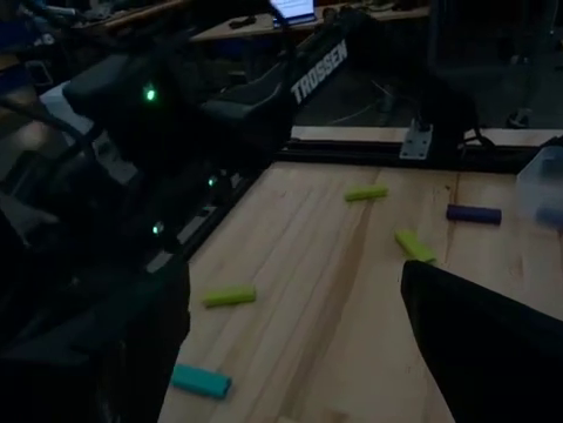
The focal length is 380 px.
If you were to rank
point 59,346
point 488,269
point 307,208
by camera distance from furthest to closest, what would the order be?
point 307,208 > point 488,269 > point 59,346

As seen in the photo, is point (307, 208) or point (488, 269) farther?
point (307, 208)

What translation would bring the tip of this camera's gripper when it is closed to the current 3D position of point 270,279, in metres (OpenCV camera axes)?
(-0.022, 0.082, 0.466)

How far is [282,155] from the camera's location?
877 mm

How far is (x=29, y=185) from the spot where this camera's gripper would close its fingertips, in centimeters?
18.3

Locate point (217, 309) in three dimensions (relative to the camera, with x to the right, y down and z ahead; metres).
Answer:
(-0.092, 0.141, 0.541)

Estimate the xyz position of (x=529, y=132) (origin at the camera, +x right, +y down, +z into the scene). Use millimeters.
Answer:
(509, -163, 805)

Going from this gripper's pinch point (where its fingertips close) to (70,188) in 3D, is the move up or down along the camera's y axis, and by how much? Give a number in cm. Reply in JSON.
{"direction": "up", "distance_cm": 3.4}

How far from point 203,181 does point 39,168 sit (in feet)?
0.364

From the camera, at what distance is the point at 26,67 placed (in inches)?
130.57

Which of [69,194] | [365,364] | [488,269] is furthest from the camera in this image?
[488,269]

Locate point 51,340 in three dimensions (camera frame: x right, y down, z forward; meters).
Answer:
(-0.038, 0.021, 0.060)

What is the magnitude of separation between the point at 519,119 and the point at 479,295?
9.100 feet

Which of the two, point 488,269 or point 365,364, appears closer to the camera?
point 365,364

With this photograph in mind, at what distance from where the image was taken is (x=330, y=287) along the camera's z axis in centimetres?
54.4

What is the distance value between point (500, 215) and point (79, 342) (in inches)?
25.48

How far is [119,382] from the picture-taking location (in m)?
0.064

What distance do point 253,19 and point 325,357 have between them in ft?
10.086

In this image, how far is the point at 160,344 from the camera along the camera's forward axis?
3.26 inches

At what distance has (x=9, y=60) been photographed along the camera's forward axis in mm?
4451

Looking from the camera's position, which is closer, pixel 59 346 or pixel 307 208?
pixel 59 346

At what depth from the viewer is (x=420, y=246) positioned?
56.5 centimetres

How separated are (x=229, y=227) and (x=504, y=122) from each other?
7.688 ft

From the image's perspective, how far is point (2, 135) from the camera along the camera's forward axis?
3.972 meters

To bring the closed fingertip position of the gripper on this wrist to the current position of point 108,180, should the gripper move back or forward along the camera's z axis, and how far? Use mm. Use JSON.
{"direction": "forward", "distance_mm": 132}

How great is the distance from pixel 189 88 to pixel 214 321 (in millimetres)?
352

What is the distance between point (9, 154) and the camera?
3.509 m
